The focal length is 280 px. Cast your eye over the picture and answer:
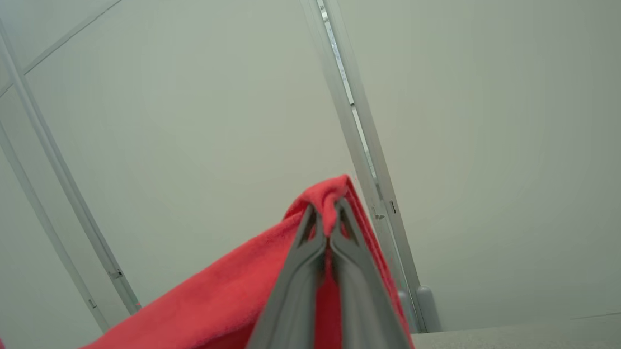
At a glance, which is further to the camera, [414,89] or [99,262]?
[99,262]

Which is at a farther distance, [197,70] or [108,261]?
[108,261]

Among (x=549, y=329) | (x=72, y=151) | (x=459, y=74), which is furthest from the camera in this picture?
(x=72, y=151)

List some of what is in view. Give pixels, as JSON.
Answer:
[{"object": "jersey", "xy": [230, 312]}]

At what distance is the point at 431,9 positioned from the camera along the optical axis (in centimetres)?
48.9

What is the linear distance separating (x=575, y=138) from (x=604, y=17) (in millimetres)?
195

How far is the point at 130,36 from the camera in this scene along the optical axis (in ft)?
2.243

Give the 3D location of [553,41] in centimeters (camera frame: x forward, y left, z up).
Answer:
(43.5, -40.1, 22.2)

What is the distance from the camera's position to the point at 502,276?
539 mm

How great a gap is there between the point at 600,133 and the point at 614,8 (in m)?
0.197

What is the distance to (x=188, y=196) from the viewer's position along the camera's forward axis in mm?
742

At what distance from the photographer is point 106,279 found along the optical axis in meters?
0.877

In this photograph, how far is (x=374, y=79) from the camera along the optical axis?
1.791ft

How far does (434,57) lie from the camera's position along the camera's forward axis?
0.502 m

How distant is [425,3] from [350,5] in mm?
137

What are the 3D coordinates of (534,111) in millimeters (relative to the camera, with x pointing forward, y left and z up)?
(464, -391, 110)

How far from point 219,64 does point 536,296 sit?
837 millimetres

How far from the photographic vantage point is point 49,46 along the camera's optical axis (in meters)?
0.740
